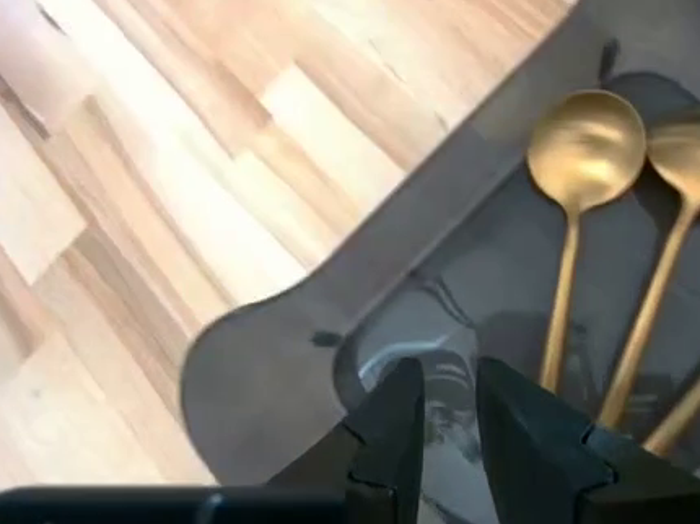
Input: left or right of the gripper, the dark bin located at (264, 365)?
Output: Pretty sure it's left.
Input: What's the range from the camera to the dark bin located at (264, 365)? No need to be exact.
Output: It's 22 cm away.
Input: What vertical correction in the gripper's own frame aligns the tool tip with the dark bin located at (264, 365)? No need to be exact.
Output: Move the gripper 5 cm down.
